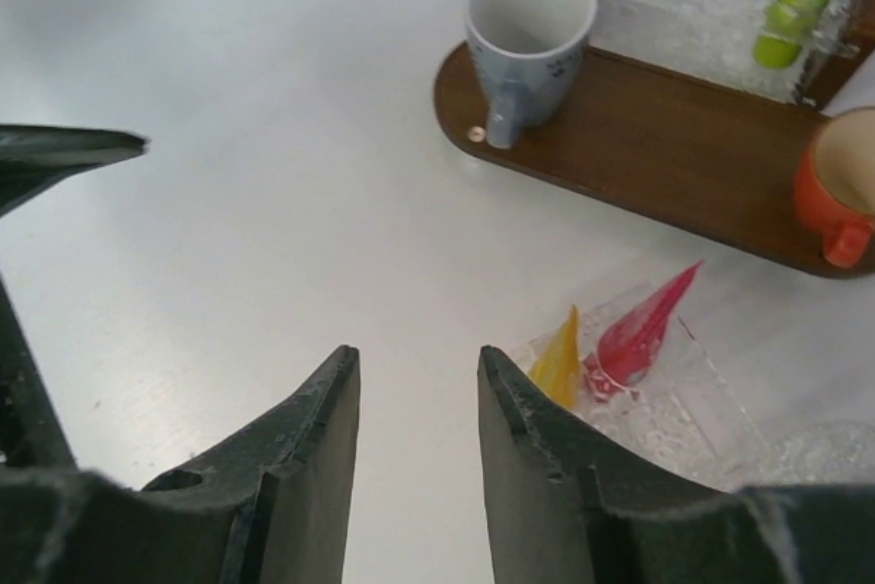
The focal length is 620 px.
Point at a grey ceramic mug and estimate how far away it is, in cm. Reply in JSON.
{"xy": [534, 0], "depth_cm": 34.9}
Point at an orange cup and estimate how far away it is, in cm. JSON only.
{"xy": [872, 176], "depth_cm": 32.2}
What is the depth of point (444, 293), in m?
0.401
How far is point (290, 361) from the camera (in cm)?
40.0
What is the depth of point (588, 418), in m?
0.367
